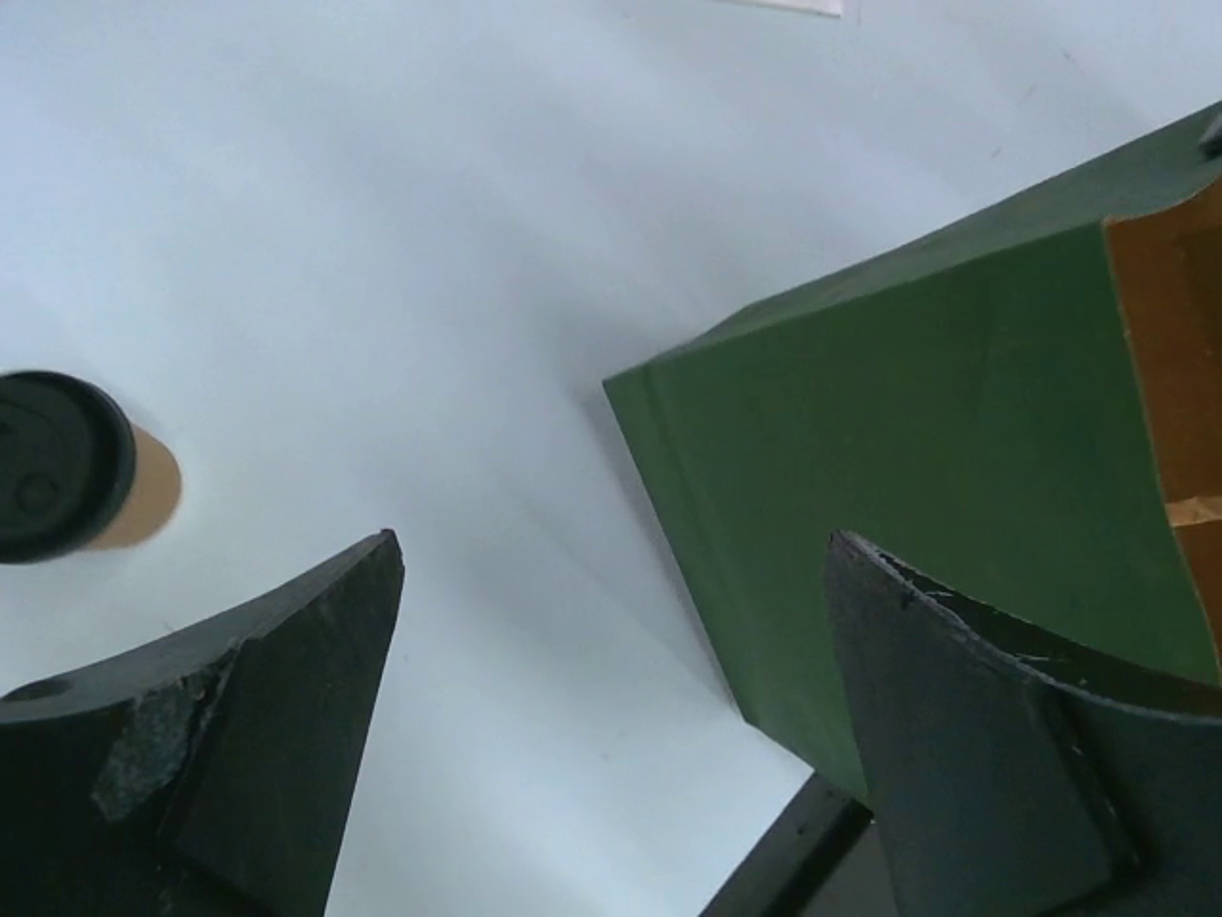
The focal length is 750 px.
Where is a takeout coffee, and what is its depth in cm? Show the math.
Location: (58, 469)
Endpoints: (90, 384), (90, 547)
Size in pixels = 547 - 384 = 163 px
Physical size ≈ 7.4 cm
Depth = focal length * physical size / size in pixels = 750 * 7.4 / 163 = 34.0 cm
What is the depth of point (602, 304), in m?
0.471
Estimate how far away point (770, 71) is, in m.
0.515
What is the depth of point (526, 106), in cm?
49.2
